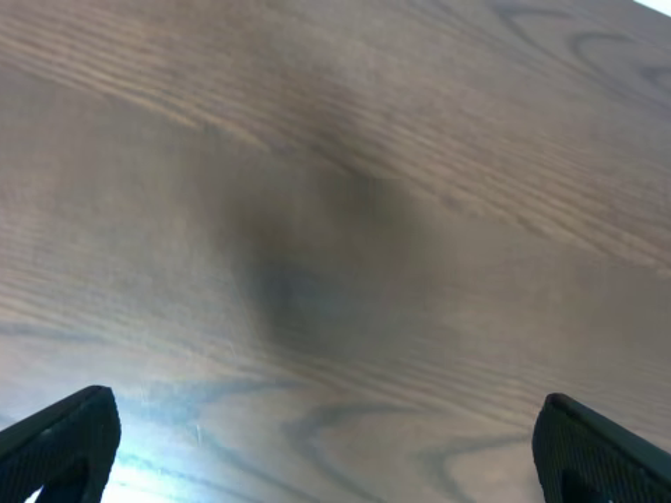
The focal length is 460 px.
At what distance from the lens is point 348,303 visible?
37.1 cm

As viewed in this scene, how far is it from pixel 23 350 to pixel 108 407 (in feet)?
0.882

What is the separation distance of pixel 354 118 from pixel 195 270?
198 millimetres

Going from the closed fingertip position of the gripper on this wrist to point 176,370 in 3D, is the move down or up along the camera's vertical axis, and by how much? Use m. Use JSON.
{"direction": "down", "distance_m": 0.052}

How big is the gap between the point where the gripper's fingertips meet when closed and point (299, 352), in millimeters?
261

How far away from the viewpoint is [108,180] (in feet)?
1.125

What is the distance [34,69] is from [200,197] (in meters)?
0.165

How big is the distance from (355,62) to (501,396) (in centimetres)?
32.9

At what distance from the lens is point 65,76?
13.90 inches

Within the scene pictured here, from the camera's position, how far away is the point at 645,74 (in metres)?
0.541

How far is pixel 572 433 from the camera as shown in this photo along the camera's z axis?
0.272ft

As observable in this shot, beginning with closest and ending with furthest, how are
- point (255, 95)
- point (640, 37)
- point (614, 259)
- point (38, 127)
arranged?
point (38, 127), point (255, 95), point (614, 259), point (640, 37)

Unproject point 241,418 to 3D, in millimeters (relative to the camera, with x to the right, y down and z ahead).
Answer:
(-69, 122, 328)

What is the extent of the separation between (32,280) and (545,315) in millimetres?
422

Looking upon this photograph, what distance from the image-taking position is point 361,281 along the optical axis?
0.379 meters

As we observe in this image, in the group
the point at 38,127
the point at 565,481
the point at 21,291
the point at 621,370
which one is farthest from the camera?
the point at 621,370

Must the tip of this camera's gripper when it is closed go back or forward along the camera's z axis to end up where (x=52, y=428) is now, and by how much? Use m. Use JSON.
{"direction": "back", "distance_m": 0.023}

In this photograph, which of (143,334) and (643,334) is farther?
(643,334)

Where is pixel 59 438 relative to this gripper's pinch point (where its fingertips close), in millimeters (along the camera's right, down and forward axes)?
(-43, -3, -21)

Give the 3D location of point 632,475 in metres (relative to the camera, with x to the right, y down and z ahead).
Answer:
(0.044, 0.033, 0.067)

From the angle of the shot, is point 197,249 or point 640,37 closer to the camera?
point 197,249

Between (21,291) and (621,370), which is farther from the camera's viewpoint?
(621,370)

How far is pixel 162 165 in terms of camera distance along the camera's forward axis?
0.357 m

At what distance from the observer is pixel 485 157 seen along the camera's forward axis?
44.6 centimetres

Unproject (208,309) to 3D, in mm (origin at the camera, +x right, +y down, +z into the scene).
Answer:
(-96, 44, 340)

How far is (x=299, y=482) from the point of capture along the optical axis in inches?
12.93

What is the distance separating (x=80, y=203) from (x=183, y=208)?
75mm
